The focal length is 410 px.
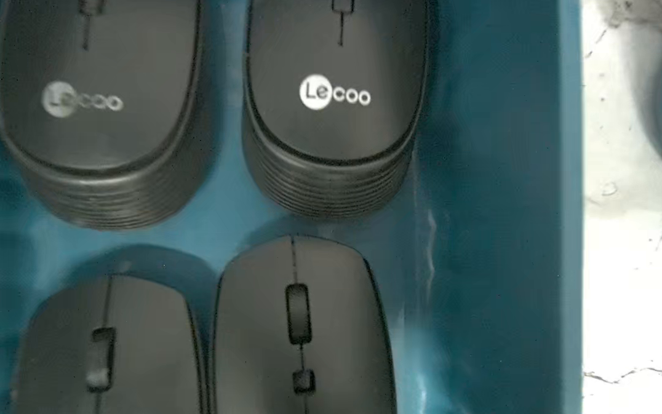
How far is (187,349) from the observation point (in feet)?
0.40

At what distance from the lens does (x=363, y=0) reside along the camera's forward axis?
12.7 centimetres

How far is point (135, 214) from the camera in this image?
12.5 cm

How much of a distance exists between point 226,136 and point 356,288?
7.1 centimetres

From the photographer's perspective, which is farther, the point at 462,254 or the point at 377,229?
the point at 377,229

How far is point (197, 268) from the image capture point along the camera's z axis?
0.482 ft

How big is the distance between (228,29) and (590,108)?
14.2 centimetres

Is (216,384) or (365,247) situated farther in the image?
(365,247)

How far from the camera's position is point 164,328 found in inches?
4.90

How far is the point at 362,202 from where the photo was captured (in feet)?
0.43

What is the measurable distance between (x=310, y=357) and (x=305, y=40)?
8.3 cm

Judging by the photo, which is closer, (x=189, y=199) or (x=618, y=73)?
(x=189, y=199)

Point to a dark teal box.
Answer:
(509, 215)

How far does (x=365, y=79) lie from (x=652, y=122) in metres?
0.13

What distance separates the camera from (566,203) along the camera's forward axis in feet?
0.29

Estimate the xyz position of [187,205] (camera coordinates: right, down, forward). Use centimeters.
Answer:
(-5.1, 0.0, 14.9)

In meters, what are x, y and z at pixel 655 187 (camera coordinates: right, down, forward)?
(0.132, -0.007, 0.167)

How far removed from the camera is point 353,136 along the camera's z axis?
0.12 m
